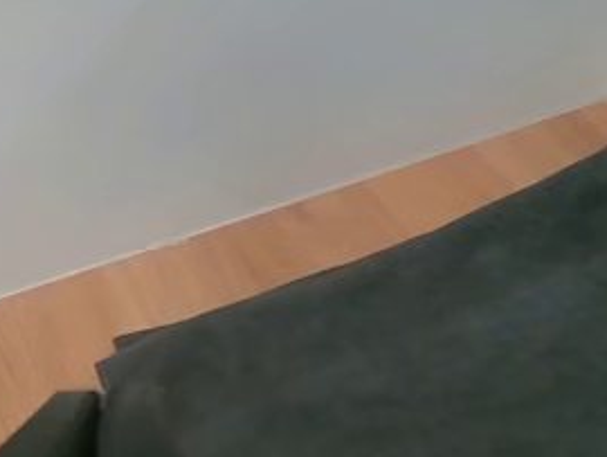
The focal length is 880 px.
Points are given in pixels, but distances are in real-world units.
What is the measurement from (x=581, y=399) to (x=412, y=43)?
22.3cm

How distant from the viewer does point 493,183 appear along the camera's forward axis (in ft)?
1.915

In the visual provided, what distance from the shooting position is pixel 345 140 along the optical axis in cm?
56.5

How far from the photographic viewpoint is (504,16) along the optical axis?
54.8 centimetres

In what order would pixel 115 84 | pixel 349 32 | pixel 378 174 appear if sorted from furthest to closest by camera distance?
pixel 378 174 > pixel 349 32 > pixel 115 84

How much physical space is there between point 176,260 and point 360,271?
0.381 ft

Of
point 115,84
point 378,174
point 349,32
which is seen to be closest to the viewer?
point 115,84

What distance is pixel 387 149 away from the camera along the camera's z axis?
586mm

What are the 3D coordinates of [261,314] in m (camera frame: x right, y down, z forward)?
(-0.025, 0.048, 0.499)

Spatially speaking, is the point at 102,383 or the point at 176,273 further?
the point at 176,273

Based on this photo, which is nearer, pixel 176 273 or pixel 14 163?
pixel 14 163

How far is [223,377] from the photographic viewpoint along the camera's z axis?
469 millimetres

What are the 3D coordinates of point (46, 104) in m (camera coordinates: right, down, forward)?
(-0.138, -0.066, 0.455)

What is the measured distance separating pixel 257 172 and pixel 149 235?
79 mm

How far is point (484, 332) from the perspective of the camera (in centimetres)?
48.6

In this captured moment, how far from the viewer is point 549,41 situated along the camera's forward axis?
22.79 inches

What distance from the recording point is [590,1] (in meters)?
0.569

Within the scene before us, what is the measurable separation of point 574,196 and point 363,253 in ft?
0.434

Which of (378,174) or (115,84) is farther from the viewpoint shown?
(378,174)

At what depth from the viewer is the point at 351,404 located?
45.6cm

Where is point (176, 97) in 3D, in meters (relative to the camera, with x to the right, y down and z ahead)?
(-0.072, -0.074, 0.487)

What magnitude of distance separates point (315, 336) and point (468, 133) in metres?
0.201

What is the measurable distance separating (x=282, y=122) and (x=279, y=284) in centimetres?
9.8
